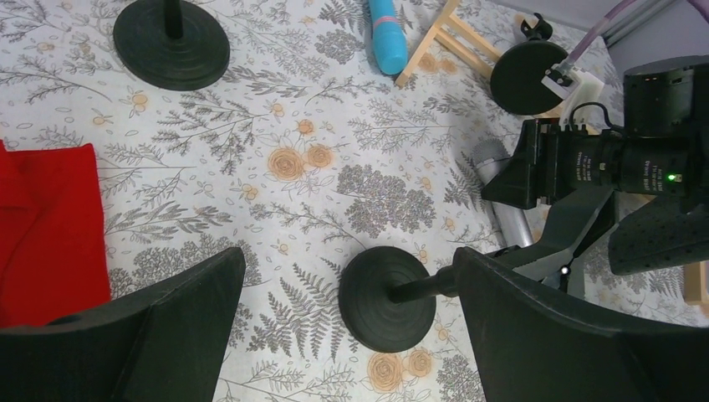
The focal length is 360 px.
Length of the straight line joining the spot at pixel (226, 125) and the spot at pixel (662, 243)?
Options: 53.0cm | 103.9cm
53.0cm
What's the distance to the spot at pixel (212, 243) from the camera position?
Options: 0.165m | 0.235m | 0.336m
0.336m
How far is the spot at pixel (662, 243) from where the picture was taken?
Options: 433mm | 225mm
433mm
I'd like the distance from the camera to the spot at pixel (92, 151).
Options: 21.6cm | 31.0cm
31.0cm
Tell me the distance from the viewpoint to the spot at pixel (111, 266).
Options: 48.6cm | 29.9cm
29.9cm
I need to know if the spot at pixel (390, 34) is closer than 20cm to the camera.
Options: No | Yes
No
